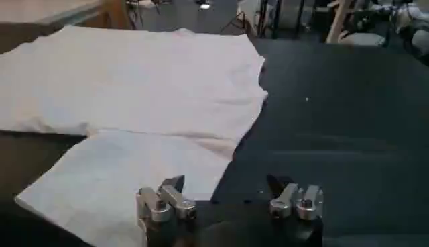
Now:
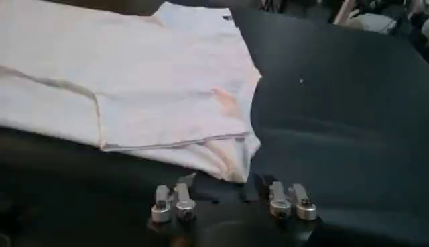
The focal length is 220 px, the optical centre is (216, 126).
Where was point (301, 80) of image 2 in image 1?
[306, 99]
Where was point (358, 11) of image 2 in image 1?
[347, 31]
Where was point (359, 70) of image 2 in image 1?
[363, 84]
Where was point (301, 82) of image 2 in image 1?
[307, 100]
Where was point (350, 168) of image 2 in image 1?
[374, 188]
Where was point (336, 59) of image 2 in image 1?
[338, 76]
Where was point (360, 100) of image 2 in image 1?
[370, 114]
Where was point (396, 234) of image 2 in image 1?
out of view
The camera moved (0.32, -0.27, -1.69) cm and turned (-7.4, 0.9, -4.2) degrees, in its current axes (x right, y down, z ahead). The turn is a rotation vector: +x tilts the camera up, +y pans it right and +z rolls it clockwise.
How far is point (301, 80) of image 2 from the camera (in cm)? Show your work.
In image 1: (306, 99)
Lens distortion: small
Corrected for the turn = (306, 99) rotated by (7.4, -0.9, 4.2) degrees = (307, 77)
Disparity in x = 307 − 301 = 6 px, too small to triangulate
Depth ≈ 40.8 cm
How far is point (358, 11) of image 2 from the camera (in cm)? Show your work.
In image 1: (347, 31)
Lens distortion: small
Corrected for the turn = (347, 31) rotated by (7.4, -0.9, 4.2) degrees = (359, 7)
Disparity in y = 7 − 11 = -4 px, too small to triangulate
Depth ≈ 172.9 cm
